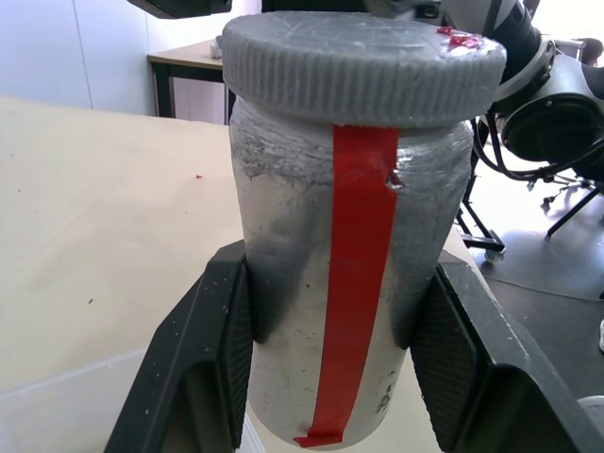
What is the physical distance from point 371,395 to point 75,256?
0.318 metres

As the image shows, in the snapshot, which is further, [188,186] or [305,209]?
[188,186]

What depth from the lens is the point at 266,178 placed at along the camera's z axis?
0.063 meters

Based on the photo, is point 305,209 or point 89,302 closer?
point 305,209

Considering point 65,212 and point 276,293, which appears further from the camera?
point 65,212

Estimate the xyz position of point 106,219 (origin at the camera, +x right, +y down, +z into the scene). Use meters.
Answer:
(-0.199, -0.009, 0.380)

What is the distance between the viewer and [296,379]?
0.083 metres

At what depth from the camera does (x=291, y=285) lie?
69 mm

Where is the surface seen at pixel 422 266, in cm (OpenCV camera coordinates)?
(2.2, 0.7, 6.9)

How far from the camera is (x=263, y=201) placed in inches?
2.57

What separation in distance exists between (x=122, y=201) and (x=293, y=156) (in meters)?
0.409

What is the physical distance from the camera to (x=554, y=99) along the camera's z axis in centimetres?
28.1

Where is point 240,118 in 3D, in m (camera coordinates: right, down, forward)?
(-0.011, -0.019, 0.065)

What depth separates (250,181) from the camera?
0.066m

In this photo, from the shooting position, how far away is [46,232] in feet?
1.153

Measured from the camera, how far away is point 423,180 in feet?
0.197

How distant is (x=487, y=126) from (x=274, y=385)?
31.7cm

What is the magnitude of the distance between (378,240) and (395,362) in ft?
0.130

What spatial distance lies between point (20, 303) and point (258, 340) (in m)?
0.268

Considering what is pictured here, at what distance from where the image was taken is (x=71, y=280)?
29.4 centimetres

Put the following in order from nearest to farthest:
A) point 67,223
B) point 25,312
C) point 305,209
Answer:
point 305,209 → point 25,312 → point 67,223

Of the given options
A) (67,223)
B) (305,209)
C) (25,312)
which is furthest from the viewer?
(67,223)

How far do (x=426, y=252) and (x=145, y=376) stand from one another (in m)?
0.052
